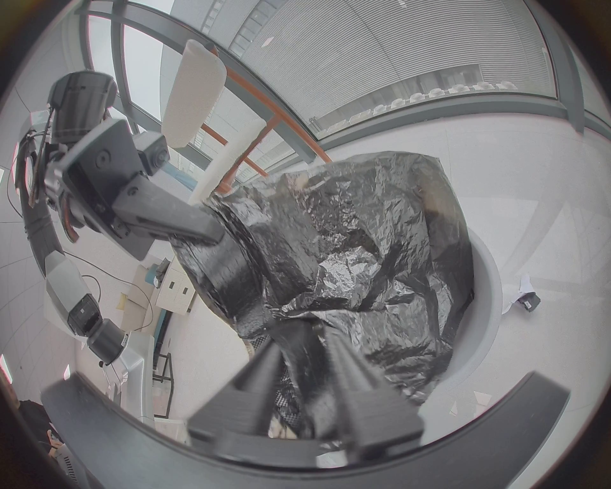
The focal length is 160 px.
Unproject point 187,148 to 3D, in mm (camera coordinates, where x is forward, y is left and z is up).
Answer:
(1524, 1409, 1149)

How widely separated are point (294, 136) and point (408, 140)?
0.656m

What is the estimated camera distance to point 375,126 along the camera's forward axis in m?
0.648

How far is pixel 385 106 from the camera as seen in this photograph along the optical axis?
586 millimetres

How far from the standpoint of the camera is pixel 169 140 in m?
0.493

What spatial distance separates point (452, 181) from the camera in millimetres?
353

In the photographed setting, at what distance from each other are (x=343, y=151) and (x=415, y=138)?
0.387 meters

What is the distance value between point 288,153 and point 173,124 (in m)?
0.899

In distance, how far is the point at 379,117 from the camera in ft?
2.078

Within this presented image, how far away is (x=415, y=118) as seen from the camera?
0.513 meters

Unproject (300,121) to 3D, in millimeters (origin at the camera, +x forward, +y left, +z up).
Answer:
(872, 30, 766)

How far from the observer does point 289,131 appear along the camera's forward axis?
34.52 inches

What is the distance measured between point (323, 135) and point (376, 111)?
374mm

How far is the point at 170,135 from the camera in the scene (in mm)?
476

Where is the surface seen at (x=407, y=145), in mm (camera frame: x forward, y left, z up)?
(520, -401, 391)

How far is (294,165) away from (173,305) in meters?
1.818

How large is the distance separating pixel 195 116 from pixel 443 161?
879 mm

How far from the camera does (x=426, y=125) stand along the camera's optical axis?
0.489 metres
